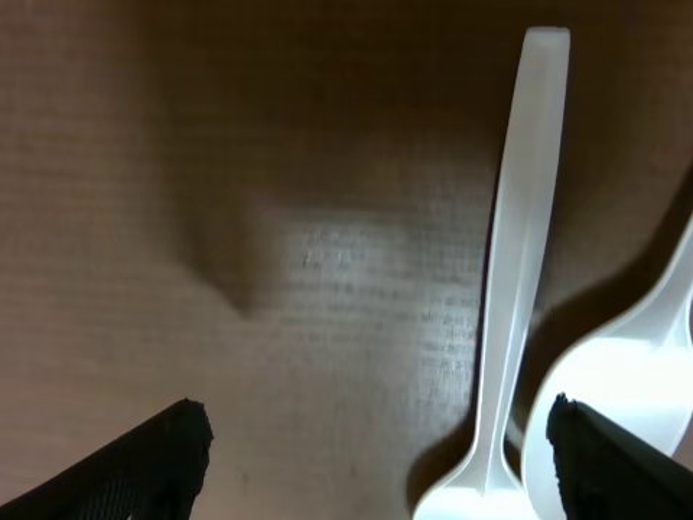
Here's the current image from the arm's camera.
Along the tool axis, the spoon at 625,370 sits beyond the tool tip by 0.016 m.
Measured sideways from the fingers, the position of the spoon at 625,370 is 0.059 m right.
